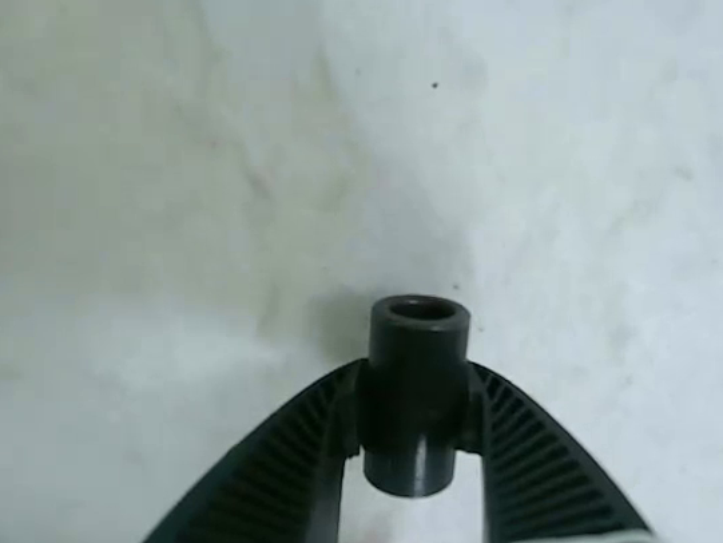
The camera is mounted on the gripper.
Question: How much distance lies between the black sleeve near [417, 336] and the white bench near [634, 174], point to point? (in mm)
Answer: 54 millimeters.

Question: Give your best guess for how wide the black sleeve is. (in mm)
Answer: 21 millimeters.

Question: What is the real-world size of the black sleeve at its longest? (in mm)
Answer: 39 millimeters.

